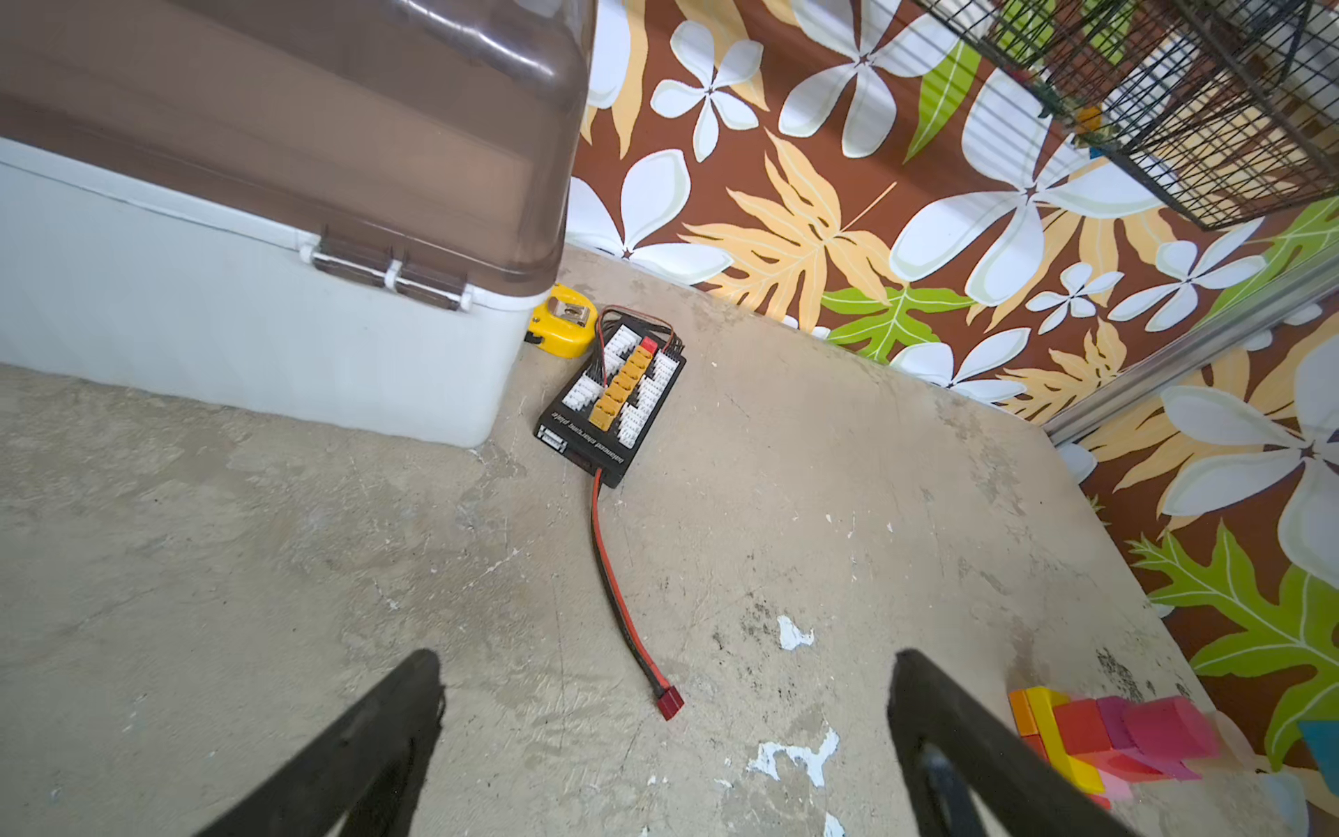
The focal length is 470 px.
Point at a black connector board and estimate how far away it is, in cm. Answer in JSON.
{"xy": [597, 448], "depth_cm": 31.9}
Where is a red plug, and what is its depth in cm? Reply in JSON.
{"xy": [667, 702], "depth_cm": 25.5}
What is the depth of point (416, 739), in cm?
8.5
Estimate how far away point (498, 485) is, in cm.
29.0
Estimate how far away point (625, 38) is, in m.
0.38
